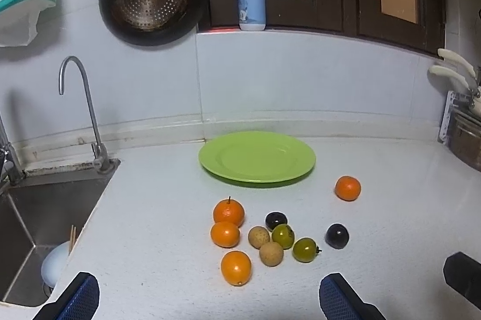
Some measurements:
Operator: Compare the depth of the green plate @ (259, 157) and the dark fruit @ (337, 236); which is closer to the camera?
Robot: dark fruit
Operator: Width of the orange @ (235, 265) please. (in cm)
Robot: 3.1
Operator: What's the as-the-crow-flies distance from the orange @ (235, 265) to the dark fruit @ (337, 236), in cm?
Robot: 13.1
